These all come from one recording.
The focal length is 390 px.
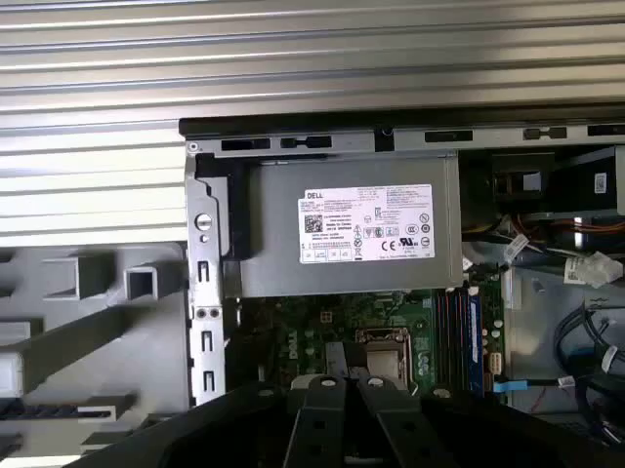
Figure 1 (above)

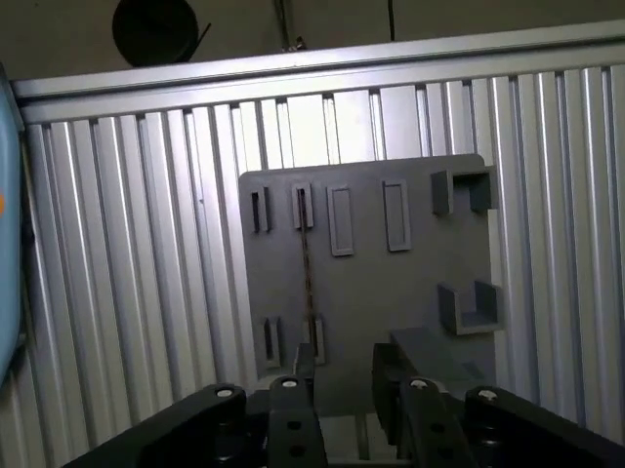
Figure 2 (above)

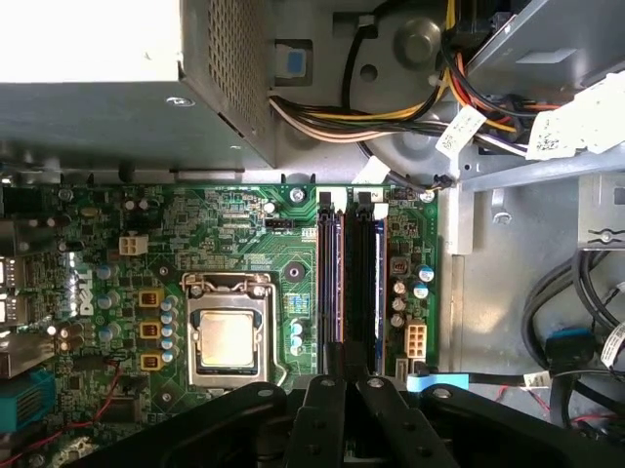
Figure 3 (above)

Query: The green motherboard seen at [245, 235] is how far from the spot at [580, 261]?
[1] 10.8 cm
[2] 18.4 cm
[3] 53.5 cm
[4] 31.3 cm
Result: [2]
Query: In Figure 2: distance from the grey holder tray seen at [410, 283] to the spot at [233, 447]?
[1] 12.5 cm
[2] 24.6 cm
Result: [2]
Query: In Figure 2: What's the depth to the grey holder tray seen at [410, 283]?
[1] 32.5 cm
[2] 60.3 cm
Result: [1]
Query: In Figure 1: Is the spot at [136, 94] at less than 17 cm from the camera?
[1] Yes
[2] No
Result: [2]
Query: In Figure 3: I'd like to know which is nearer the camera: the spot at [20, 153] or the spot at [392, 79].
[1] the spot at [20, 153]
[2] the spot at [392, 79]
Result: [1]
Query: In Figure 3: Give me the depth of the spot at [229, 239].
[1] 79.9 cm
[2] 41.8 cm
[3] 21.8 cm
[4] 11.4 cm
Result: [3]
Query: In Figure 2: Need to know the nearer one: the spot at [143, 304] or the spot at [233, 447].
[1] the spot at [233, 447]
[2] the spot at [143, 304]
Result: [1]
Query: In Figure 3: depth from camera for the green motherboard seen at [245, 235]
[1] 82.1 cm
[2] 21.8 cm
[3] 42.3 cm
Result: [2]
